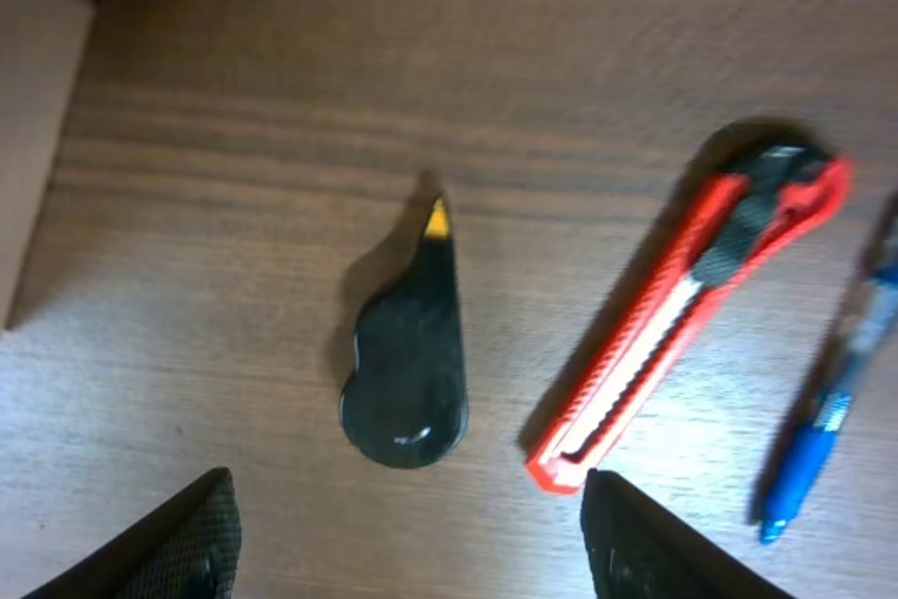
Prompt: Is the pen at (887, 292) less than 7 centimetres from the gripper's fingertips?
Response: No

